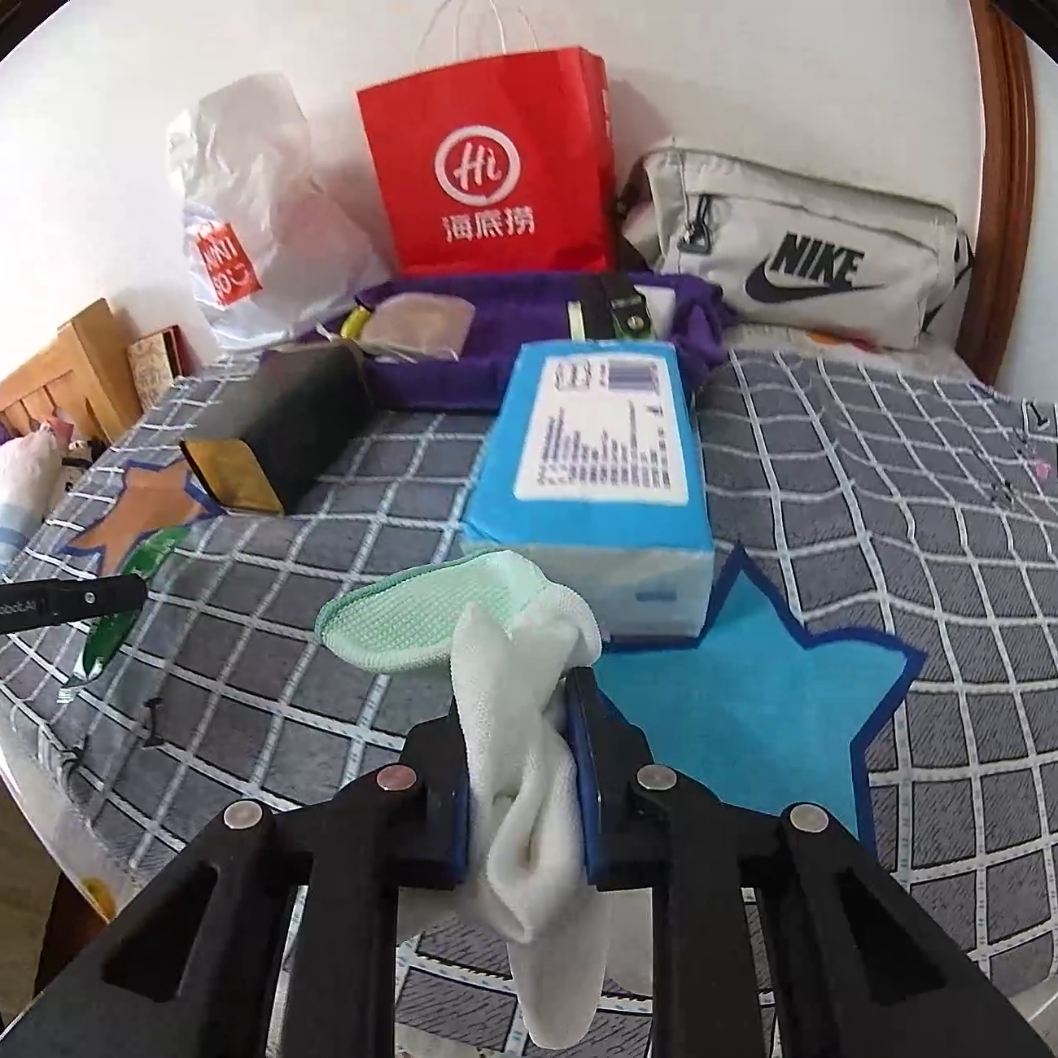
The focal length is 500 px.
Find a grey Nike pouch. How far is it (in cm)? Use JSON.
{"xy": [798, 251], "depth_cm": 33.8}
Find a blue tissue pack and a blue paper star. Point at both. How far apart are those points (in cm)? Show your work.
Blue tissue pack: pixel (590, 483), depth ≈ 18.2 cm
Blue paper star: pixel (767, 710), depth ≈ 16.5 cm
Offset in the image plane ≈ 10.7 cm
Depth offset = 18.2 - 16.5 = 1.7 cm
Straight-line distance = √(offset in the image plane² + depth offset²) = √(10.7² + 1.7²) = 10.8 cm
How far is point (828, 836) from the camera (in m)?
0.056
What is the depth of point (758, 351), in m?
0.357
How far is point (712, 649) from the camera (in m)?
0.189
